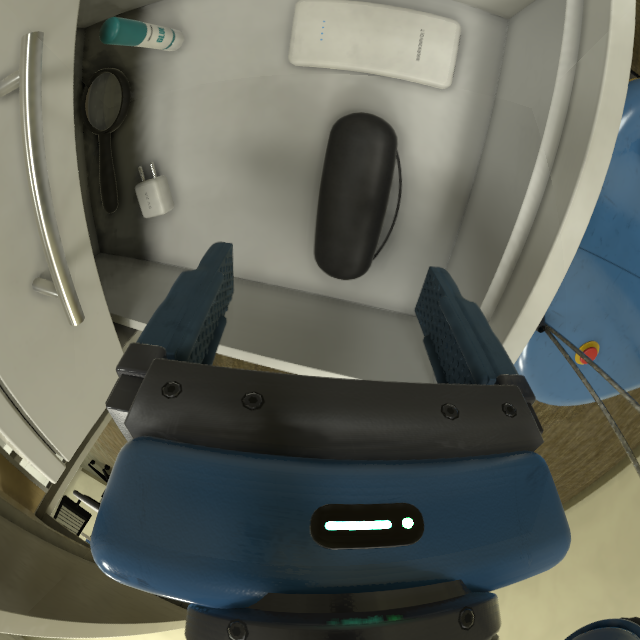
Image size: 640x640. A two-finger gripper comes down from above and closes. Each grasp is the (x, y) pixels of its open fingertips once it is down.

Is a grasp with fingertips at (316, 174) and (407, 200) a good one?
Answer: Yes

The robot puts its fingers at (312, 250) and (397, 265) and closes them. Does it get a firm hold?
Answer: No

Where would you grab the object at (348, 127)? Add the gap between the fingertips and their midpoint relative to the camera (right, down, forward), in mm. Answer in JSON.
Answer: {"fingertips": [[312, 188], [408, 207]], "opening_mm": 90, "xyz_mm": [37, -113, 271]}

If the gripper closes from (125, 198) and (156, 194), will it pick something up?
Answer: No

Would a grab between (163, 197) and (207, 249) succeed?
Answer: No

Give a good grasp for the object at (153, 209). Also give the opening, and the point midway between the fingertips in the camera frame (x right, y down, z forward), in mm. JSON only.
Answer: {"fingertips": [[140, 167], [180, 221]], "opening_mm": 84, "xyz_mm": [-184, -145, 308]}

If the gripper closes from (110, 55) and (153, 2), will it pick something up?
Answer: Yes

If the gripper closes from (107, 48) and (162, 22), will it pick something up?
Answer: Yes

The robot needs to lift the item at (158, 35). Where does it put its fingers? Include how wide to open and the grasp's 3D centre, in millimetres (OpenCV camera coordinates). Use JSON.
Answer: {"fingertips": [[124, 56], [141, 9]], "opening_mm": 46, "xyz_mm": [-160, -244, 151]}

